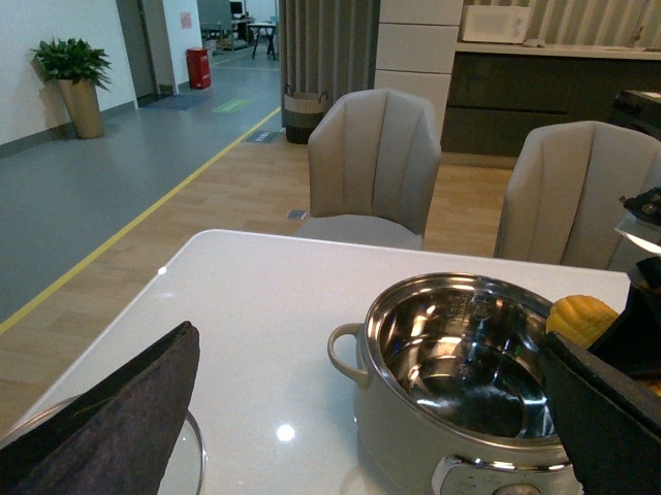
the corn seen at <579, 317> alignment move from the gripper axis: 0.182 m to the right and 0.128 m down.
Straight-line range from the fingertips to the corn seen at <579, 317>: 0.280 m.
